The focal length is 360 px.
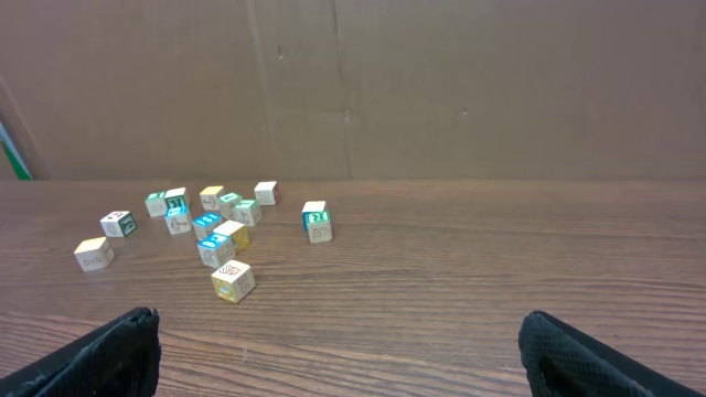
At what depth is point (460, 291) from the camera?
0.36m

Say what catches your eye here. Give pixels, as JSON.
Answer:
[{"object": "thin green strip", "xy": [13, 154]}]

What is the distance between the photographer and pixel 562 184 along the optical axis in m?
0.56

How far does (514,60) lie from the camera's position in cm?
51.5

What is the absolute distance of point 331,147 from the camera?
0.64m

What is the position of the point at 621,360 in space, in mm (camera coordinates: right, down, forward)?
(52, 31, 67)

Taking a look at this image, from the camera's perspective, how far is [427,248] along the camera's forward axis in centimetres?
43.8

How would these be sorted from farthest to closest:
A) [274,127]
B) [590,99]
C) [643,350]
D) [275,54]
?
1. [274,127]
2. [275,54]
3. [590,99]
4. [643,350]

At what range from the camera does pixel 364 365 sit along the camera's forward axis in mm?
298

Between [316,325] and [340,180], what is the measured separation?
1.164ft

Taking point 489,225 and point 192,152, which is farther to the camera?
point 192,152

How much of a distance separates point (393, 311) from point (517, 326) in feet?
0.37

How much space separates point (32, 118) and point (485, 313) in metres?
1.01

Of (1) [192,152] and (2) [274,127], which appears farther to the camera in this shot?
(1) [192,152]

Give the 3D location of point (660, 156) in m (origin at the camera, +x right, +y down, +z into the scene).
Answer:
(0.461, -0.061, 0.526)

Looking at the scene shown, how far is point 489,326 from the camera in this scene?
12.66 inches

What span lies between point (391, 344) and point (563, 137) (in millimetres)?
434

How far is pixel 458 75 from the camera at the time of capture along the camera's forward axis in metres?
0.54
